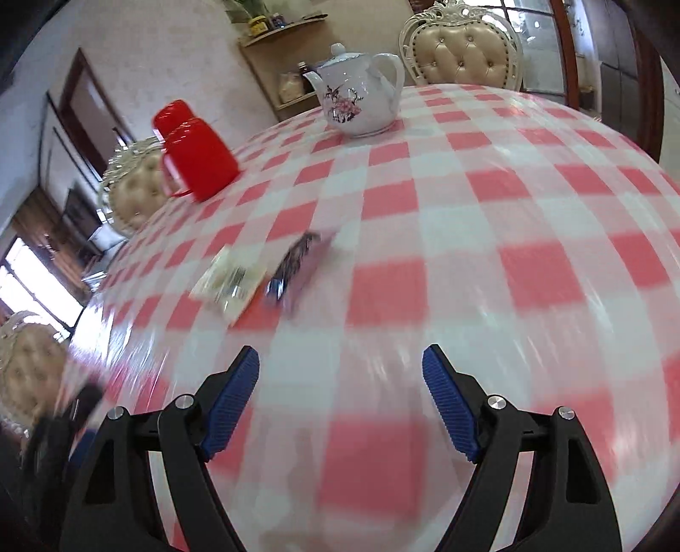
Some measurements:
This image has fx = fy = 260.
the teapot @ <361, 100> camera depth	32 centimetres.
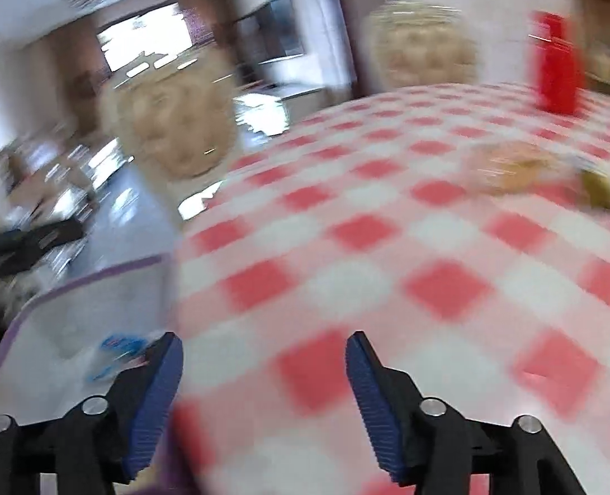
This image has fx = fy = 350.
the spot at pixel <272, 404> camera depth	20 centimetres.
